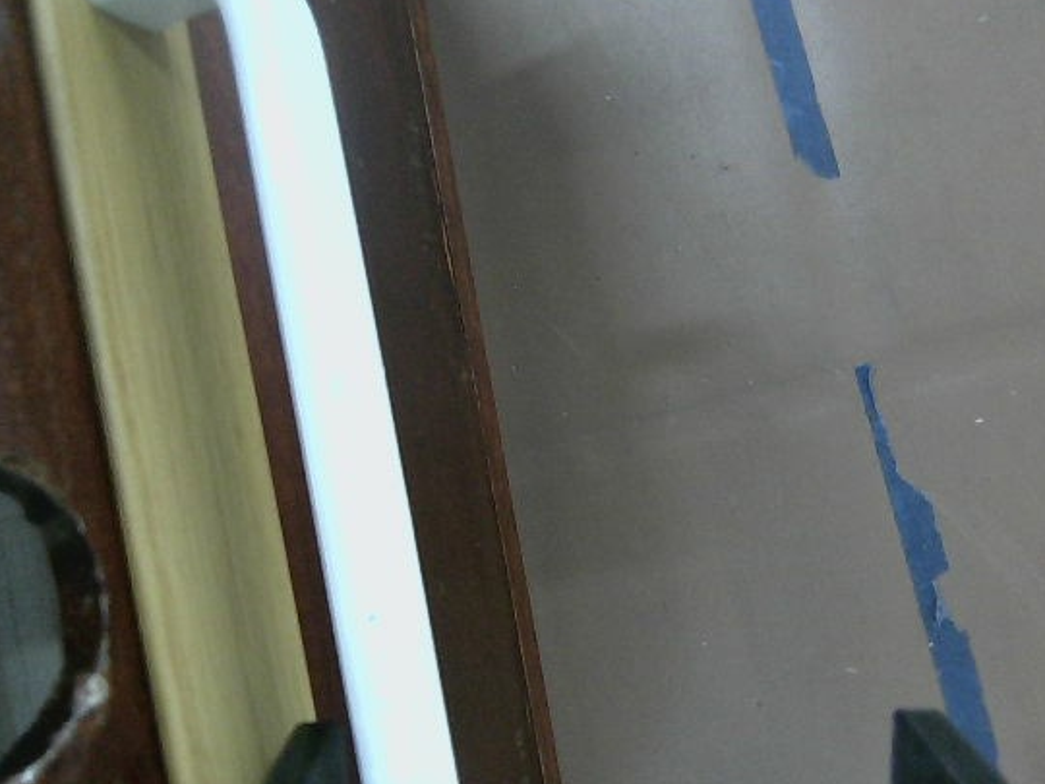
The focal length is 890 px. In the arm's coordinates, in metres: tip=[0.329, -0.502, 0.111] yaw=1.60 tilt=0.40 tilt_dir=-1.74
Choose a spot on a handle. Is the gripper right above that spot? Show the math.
Handle: pixel (339, 473)
Spot straight below the gripper: (736, 601)
Error right in the picture ≈ -0.019 m
Error up in the picture ≈ 0.053 m
Picture right, in the arm's axes = (cos(yaw), sin(yaw)) = (cos(1.60), sin(1.60)) = (-0.029, 1.000)
Picture up, in the arm's axes = (-sin(yaw), cos(yaw)) = (-1.000, -0.029)
Move = error right · picture right + error up · picture up = -0.019 · (-0.029, 1.000) + 0.053 · (-1.000, -0.029) = (-0.052, -0.021) m
Target = tip + move = (0.329, -0.502) + (-0.052, -0.021) = (0.277, -0.523) m
Length of the move = √((-0.052)² + (-0.021)²) = 0.056 m
Lined up (within 0.02 m)? 0.056 ≥ 0.02, so no
